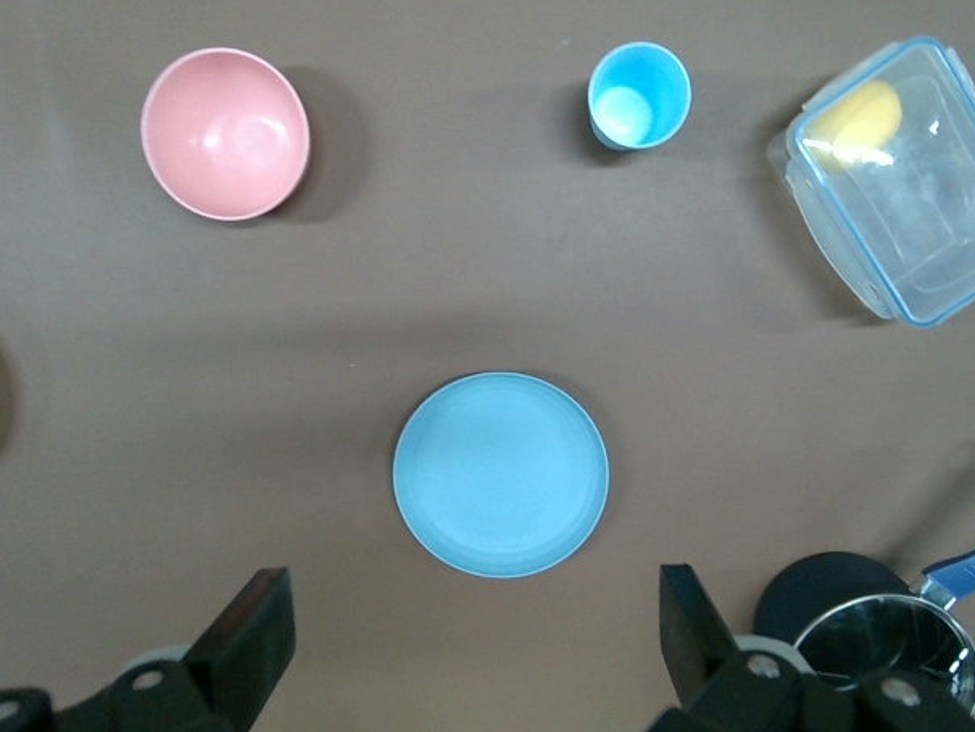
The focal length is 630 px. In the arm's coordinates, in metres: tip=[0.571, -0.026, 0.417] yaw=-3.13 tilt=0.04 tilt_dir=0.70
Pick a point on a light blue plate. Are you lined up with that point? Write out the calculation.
Light blue plate: at (500, 457)
Where the gripper would land: (518, 346)
Error right in the image ~ -0.019 m
Error up in the image ~ -0.107 m
Image right, in the arm's axes = (cos(yaw), sin(yaw)) = (cos(-3.13), sin(-3.13)) = (-1.000, -0.012)
Image up, in the arm's axes = (-sin(yaw), cos(yaw)) = (0.012, -1.000)
Move = error right * image right + error up * image up = -0.019 * (-1.000, -0.012) + (-0.107) * (0.012, -1.000) = (0.018, 0.107) m
Goal = tip + move = (0.571, -0.026) + (0.018, 0.107) = (0.589, 0.081) m
Length of the move = sqrt(0.018**2 + 0.107**2) = 0.109 m
Lined up (within 0.02 m)? 0.109 >= 0.02, so no
